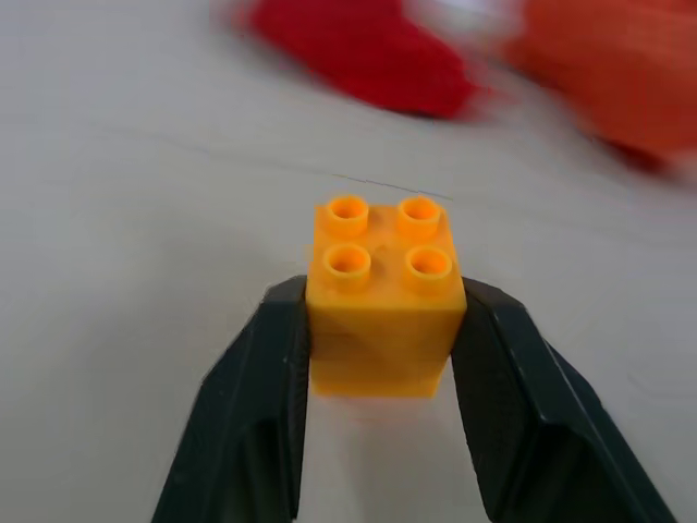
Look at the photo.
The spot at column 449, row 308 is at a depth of 8.2 centimetres.
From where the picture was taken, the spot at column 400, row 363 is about 9.6 centimetres away.
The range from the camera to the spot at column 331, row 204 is 9.7 centimetres.
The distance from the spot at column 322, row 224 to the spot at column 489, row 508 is 6.3 centimetres.
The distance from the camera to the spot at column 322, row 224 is 9.6 centimetres.
